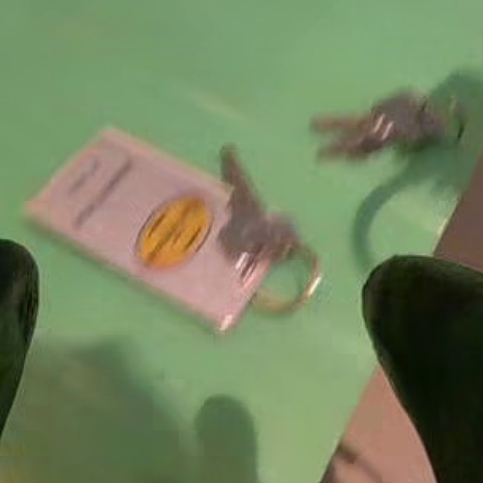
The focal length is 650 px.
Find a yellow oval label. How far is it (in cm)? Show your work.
Pixel: (176, 230)
Opposite edges: (154, 213), (194, 253)
Span in the image = sqrt((194 - 154)**2 + (253 - 213)**2) = 57 px
True span ~ 2.0 cm
Depth = focal length * true span / span in the image = 650 * 2.0 / 57 = 22.8 cm
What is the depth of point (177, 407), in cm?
18.6
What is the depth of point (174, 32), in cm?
28.1
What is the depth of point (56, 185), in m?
0.224
